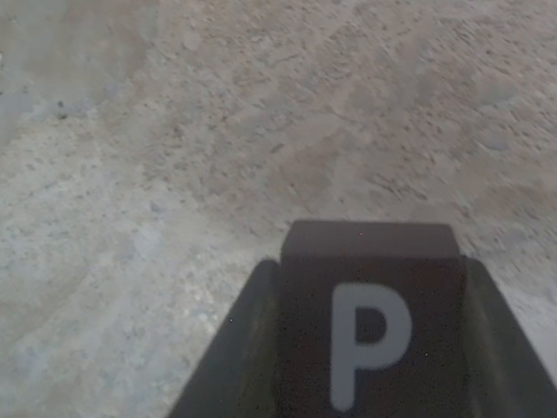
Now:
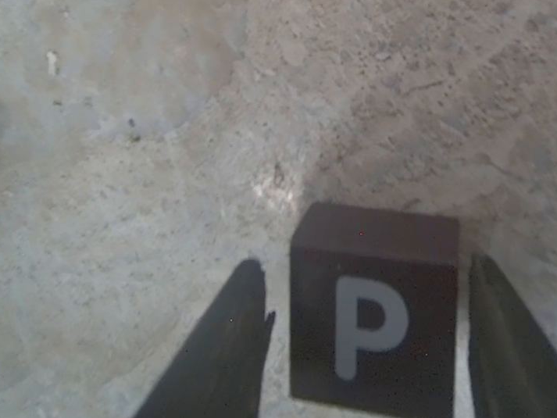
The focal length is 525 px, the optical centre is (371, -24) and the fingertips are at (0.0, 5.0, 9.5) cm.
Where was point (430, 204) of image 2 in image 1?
[290, 147]
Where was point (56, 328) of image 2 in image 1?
out of view
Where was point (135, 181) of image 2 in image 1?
[59, 153]
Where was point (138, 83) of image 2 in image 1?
[68, 71]
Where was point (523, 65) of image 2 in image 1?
[352, 39]
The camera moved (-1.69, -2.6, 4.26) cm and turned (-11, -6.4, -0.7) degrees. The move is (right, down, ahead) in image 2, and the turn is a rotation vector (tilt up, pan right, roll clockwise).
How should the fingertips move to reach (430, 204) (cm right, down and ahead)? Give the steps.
Same point in image 1: (290, 147)
Lens distortion: small
With the camera's turn undone = (290, 147) rotated by (11, 6.4, 0.7) degrees = (350, 39)
Parallax in y = 39 - 204 = -165 px
Pixels from centre = 39 - (-24) = 63 px
Depth = (focal length × move down - pixels from centre × move ahead) / parallax = (525 × (-2.6) - 63 × 4.26) / (-165) = (-1365 - 268.38) / (-165) = -1633.38 / (-165) = 9.9 cm
Right of the camera ≈ 1.1 cm
Down from the camera ≈ 4.0 cm
Offset = (right, down, depth) - fingertips = (1.1, 4.0, 9.9) - (0.0, 5.0, 9.5) = (1.1, -1.0, 0.4) cm
Between the fingers? maybe
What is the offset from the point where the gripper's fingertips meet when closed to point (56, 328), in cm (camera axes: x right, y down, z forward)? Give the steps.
Same point in image 1: out of view, so can't triangulate
Depth ≈ 11.8 cm
Right of the camera ≈ -7.1 cm
Down from the camera ≈ 7.4 cm
Offset = (right, down, depth) - fingertips = (-7.1, 7.4, 11.8) - (0.0, 5.0, 9.5) = (-7.1, 2.4, 2.3) cm
Between the fingers? no
